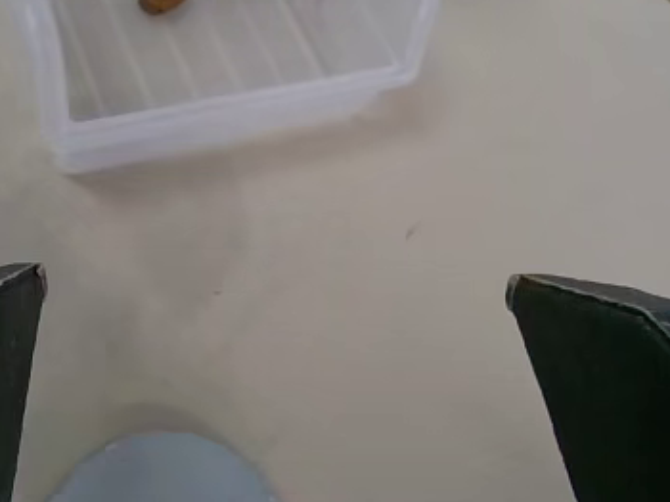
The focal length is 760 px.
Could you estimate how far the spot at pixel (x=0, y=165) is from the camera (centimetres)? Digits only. 18.4
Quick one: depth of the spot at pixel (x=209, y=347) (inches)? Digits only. 7.2
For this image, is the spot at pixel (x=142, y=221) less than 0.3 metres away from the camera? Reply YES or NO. YES
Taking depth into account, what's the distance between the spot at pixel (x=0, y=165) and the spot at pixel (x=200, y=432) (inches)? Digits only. 3.3
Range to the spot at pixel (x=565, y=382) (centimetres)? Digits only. 9.6
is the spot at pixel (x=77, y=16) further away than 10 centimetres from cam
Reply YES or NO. YES
